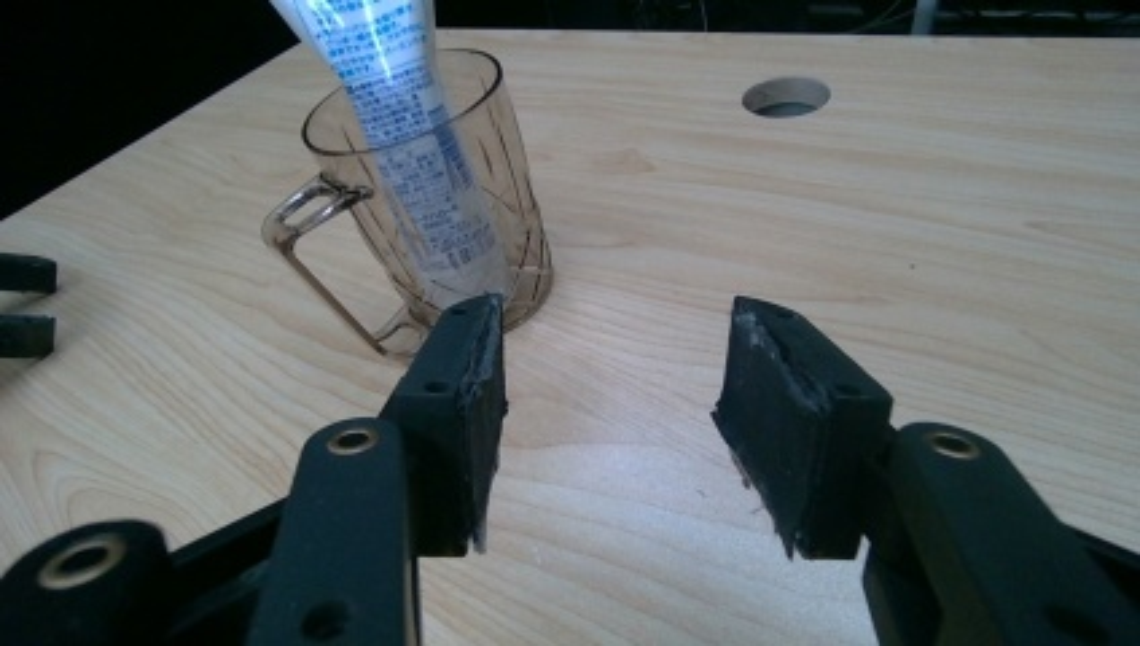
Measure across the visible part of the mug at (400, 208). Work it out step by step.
Real span ≈ 9.7 cm
Edge pixels: (270, 244), (527, 175)
Span in pixels = √((527 - 270)² + (244 - 175)²) = 266 px
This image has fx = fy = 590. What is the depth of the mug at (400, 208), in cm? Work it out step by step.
Depth = focal length × real span / span in pixels = 590 × 9.7 / 266 = 21.5 cm
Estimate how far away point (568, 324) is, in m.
0.258
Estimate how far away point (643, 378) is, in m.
0.229
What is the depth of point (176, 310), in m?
0.334
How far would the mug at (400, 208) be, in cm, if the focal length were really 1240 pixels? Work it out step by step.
Depth = focal length × real span / span in pixels = 1240 × 9.7 / 266 = 45.2 cm
